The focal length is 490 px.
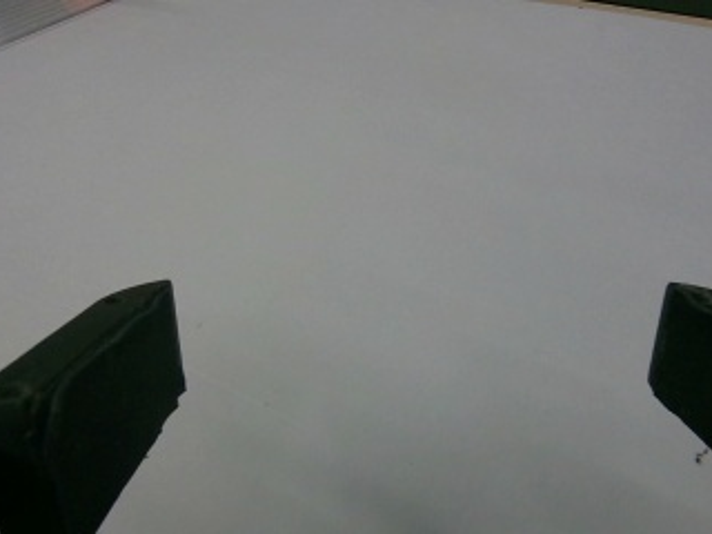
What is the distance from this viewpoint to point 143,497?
13.6cm

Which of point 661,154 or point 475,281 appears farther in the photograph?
point 661,154

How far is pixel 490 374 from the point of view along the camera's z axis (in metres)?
0.16

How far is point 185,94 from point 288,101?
0.207 feet

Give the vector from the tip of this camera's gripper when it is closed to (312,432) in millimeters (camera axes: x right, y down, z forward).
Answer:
(-25, 44, 35)

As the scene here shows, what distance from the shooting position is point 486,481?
0.14 m

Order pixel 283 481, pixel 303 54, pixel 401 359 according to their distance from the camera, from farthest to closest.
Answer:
pixel 303 54, pixel 401 359, pixel 283 481

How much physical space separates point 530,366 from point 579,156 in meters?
0.13

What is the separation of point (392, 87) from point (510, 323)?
6.98 inches

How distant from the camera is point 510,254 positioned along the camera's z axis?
0.19 metres

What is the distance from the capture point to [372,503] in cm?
13.2

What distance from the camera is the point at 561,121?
258 mm

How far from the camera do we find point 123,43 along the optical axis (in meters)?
0.34

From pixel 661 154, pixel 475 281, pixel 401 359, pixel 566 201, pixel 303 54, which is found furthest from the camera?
pixel 303 54

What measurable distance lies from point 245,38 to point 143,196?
0.575 ft

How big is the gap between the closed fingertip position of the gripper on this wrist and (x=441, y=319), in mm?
65

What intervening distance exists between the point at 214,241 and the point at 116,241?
42 mm

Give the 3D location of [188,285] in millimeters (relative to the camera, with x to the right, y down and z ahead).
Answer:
(-65, 7, 189)

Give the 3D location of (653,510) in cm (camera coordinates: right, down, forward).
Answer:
(8.1, 6.6, 12.8)

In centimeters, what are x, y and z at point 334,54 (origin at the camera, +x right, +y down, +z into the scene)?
(-1.4, -14.2, 32.3)

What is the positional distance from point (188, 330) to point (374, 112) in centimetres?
16.2

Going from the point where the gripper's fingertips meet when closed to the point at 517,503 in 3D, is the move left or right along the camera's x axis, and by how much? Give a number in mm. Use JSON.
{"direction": "right", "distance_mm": 32}

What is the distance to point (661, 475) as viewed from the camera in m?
0.13

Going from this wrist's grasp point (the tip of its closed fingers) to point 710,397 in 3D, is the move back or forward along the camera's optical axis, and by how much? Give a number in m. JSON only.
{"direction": "back", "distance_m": 0.037}

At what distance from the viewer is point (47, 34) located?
1.177 feet

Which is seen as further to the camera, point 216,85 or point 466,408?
point 216,85

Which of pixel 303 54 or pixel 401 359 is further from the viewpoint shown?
pixel 303 54
